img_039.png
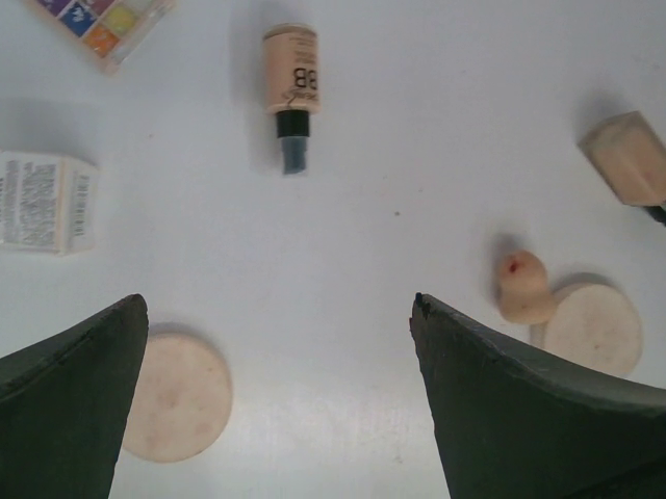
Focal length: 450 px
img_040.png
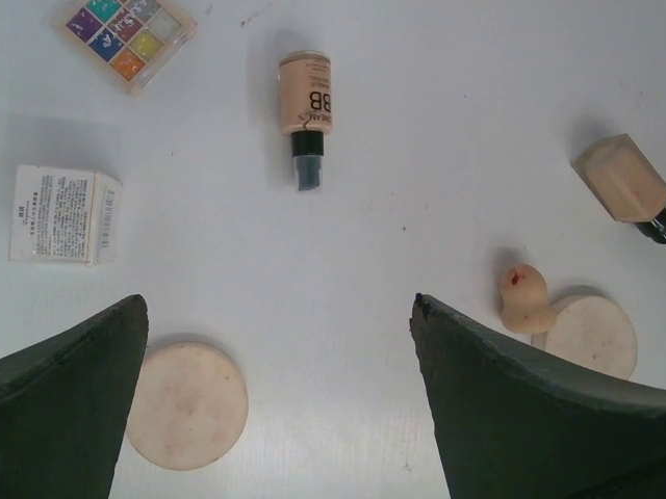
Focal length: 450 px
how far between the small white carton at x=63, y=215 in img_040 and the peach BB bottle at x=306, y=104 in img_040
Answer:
It comes to 16.9 cm.
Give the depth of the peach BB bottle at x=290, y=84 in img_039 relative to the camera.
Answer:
The depth is 28.2 cm.
